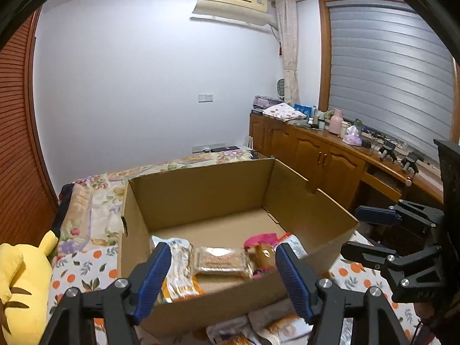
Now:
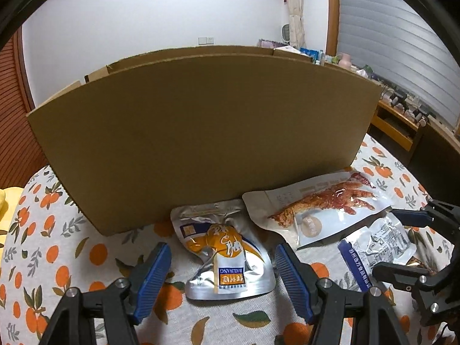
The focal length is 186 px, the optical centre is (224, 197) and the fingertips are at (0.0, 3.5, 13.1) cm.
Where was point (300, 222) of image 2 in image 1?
[282, 329]
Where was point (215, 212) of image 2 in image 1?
[232, 326]
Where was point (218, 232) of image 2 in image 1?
[235, 340]
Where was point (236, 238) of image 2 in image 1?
[245, 342]
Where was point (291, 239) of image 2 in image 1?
[276, 342]
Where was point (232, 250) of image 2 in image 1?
out of view
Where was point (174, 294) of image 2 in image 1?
out of view
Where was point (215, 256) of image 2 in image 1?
out of view
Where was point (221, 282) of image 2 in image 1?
out of view
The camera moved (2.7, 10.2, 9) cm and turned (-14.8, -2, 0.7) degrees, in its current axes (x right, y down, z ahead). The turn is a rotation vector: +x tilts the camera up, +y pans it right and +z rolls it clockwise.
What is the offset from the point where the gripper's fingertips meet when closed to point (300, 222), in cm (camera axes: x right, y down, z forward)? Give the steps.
In image 1: (282, 329)
Lens distortion: too large to triangulate
Depth ~ 13.7 cm
Right of the camera ~ 6.0 cm
Down from the camera ~ 2.0 cm
From the fingertips = (right, down, depth) - fingertips = (6.0, 2.0, 13.7) - (0.0, 3.5, 13.1) = (6.0, -1.5, 0.6) cm
Between the fingers? no
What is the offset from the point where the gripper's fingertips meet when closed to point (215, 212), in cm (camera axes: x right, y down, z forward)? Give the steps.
In image 1: (232, 326)
Lens distortion: too large to triangulate
Depth ~ 15.0 cm
Right of the camera = (x - centre x) * depth / focal length = (215 - 224) * 15.0 / 186 = -0.7 cm
Down from the camera = (y - centre y) * depth / focal length = (212 - 197) * 15.0 / 186 = 1.2 cm
From the fingertips = (right, down, depth) - fingertips = (-0.7, 1.2, 15.0) - (0.0, 3.5, 13.1) = (-0.7, -2.3, 1.9) cm
Between the fingers? no
